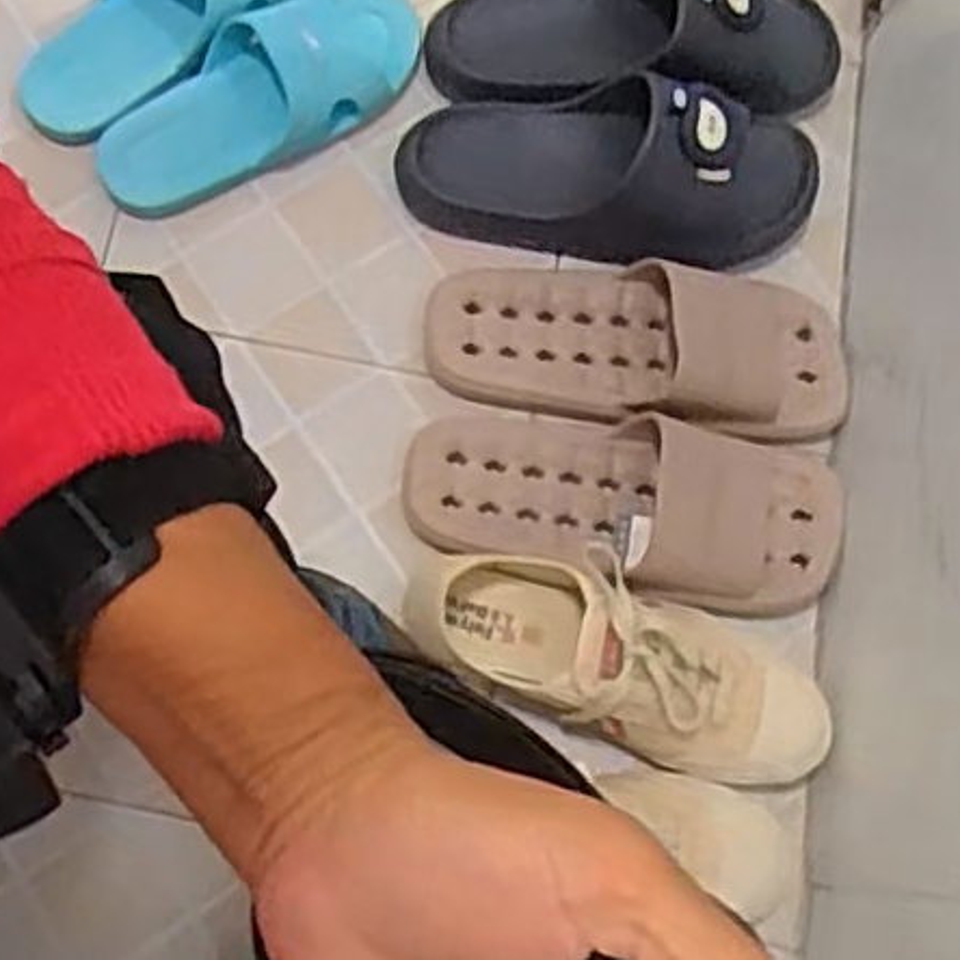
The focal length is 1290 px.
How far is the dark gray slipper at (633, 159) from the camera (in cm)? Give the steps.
Edge pixels: (396, 151), (819, 181)
Physical size parallel to the image plane ≈ 27.8 cm
Apparent size = √((819 − 396)² + (181 − 151)²) = 424 px
Depth = focal length × physical size ÷ apparent size = 1290 × 27.8 ÷ 424 = 84.6 cm
